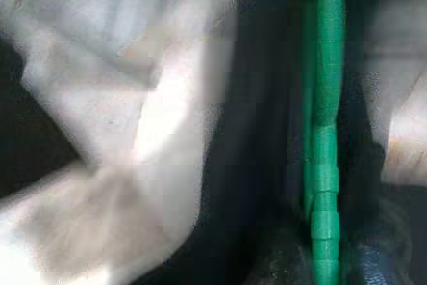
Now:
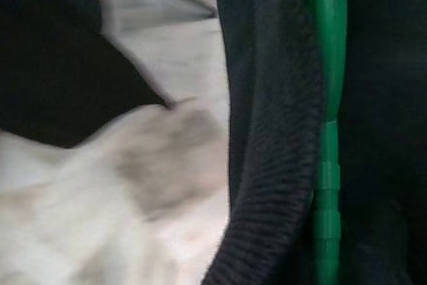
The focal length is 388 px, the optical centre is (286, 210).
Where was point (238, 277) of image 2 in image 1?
on the gripper
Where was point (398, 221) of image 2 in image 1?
on the gripper
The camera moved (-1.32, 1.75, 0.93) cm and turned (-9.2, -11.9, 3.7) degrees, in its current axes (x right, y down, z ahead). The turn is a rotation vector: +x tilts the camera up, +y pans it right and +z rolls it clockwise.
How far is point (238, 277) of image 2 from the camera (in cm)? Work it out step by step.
Same point in image 1: it moves with the camera, so can't triangulate
Estimated depth ≈ 6.2 cm
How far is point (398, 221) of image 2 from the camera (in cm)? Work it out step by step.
Same point in image 1: it moves with the camera, so can't triangulate
Estimated depth ≈ 8.5 cm
